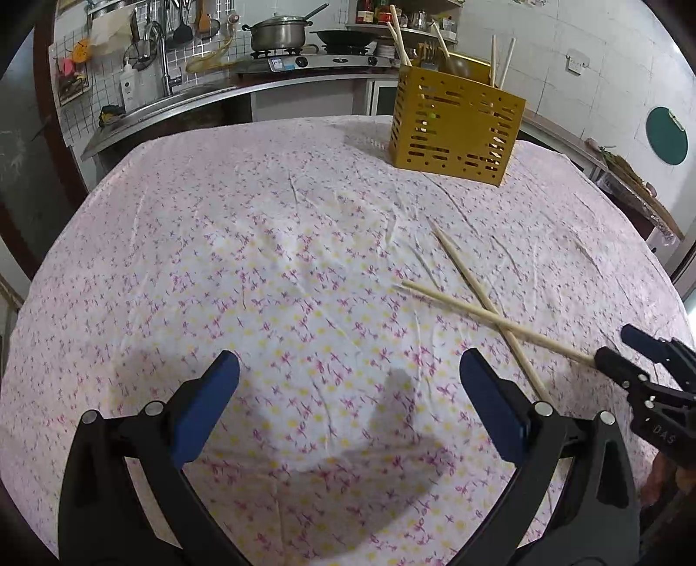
> Which is the more faraway one, the yellow holder at (x=452, y=126) or the bench at (x=304, y=243)?
The yellow holder.
> distance from camera to the point at (x=339, y=162)?
Around 11.9 in.
> I'm trying to tell which is farther from the camera, the point at (x=283, y=336) or the point at (x=480, y=146).
The point at (x=480, y=146).
> How far off is the point at (x=191, y=247) from whoever took this picture?
Around 7.7 in.
> Which one is more distant from the lens: the point at (x=424, y=104) or the point at (x=209, y=387)?
The point at (x=424, y=104).
> For this image, determine the depth of the point at (x=540, y=147).
Around 20.0 in.
> I want to know how far the bench at (x=304, y=243) is from the yellow holder at (x=452, y=126).
Around 8.8 in.
> I want to know how far the point at (x=480, y=146) is from the point at (x=339, y=162).
Around 7.0 in.
